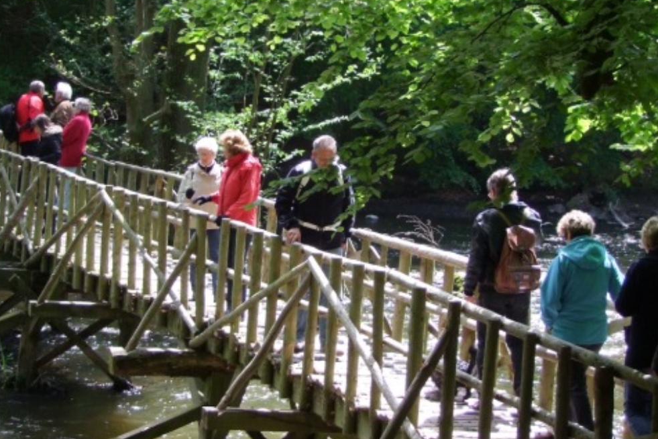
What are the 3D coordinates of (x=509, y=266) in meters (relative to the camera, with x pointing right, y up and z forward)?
(1.21, -0.31, 8.75)

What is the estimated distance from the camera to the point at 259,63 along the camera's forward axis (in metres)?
19.0

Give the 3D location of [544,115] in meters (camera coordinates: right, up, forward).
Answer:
(1.23, 0.59, 7.41)

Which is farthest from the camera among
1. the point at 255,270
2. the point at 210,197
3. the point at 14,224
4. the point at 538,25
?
the point at 14,224

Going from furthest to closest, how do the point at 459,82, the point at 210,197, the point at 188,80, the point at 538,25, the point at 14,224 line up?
1. the point at 188,80
2. the point at 14,224
3. the point at 210,197
4. the point at 538,25
5. the point at 459,82

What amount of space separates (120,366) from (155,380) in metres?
6.13

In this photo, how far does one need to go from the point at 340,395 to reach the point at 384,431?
33.5 inches

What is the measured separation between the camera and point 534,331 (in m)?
6.56

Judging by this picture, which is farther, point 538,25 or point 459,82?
point 538,25

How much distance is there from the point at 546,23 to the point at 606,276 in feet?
5.60

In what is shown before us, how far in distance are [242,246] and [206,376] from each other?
1509mm

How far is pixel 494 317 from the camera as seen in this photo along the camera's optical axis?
687 centimetres

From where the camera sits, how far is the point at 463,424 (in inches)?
319

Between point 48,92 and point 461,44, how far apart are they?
27921 mm

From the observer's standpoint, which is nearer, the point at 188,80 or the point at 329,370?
the point at 329,370

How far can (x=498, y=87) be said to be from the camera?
677cm

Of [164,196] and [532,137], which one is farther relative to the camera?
[164,196]

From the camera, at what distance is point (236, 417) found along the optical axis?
31.1 ft

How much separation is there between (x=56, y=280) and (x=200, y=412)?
147 inches

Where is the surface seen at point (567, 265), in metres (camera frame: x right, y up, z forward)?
(1.46, -0.28, 7.96)

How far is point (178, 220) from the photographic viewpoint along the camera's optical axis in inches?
478

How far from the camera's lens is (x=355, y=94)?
115 feet

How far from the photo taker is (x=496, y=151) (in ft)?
118
